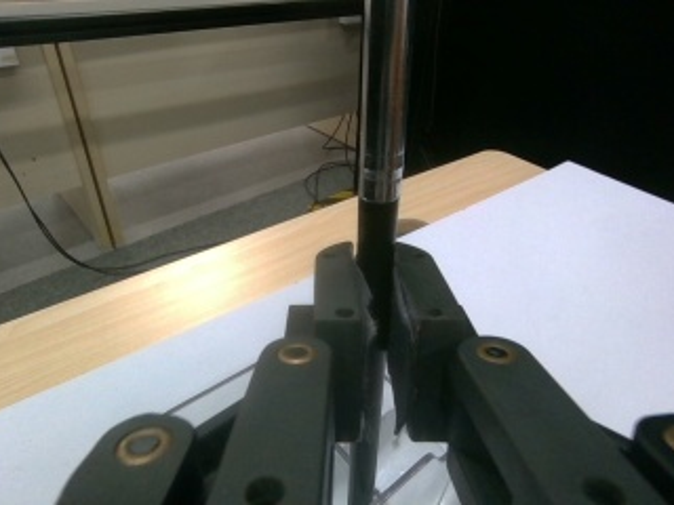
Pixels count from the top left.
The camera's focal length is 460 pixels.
Q: For this photo, is point (205, 306) or point (300, 196) closer to the camera?
A: Point (205, 306).
Q: Compute the depth difference, point (474, 38) minus point (213, 295).
A: 86.7 centimeters.
Q: the camera and point (498, 95) less than 70 centimeters apart?
A: No.
Q: Depth to point (599, 133), please.
A: 103.4 centimeters.
Q: What's the z-distance of point (378, 188) from the camera?
A: 8.3 centimeters.
Q: Compute the norm of the vector from point (205, 306) to point (498, 95).
A: 112.5 centimeters.
Q: I'm wondering how far point (213, 295) is from point (378, 188).
A: 30.2 centimeters.
